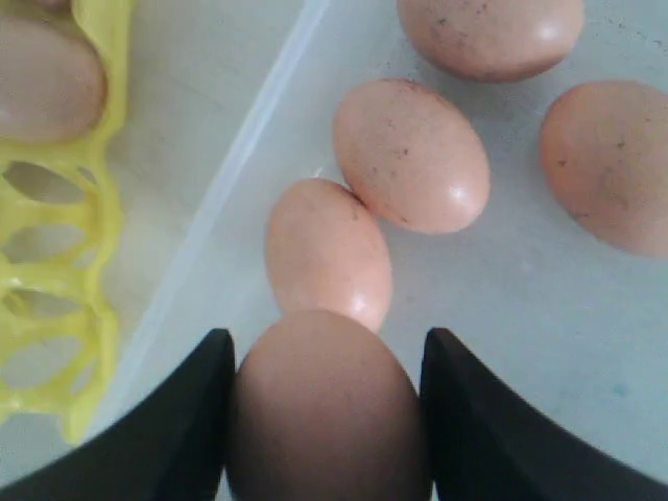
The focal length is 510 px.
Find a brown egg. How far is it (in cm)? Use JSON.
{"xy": [326, 420], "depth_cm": 8.9}
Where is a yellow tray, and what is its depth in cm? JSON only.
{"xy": [102, 20], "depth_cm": 18.6}
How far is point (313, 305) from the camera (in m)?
0.161
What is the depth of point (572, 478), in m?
0.065
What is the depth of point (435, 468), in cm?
10.9
